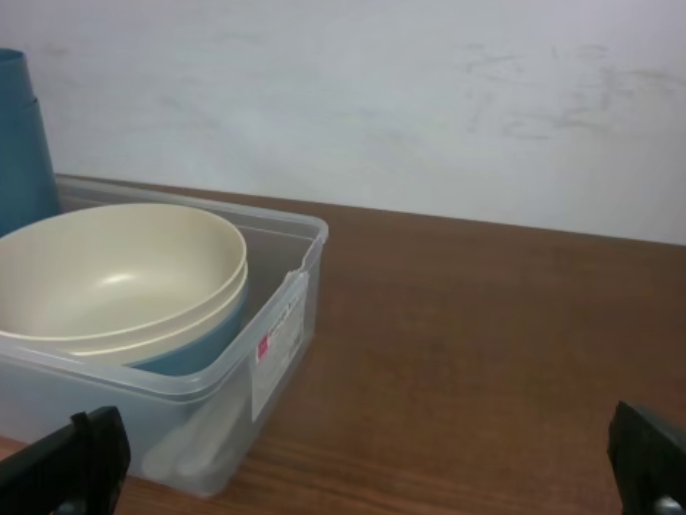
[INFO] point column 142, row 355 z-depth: 264 mm.
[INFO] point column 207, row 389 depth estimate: 216 mm.
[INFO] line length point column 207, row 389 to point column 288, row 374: 123 mm.
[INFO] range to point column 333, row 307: 437 mm.
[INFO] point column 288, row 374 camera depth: 335 mm.
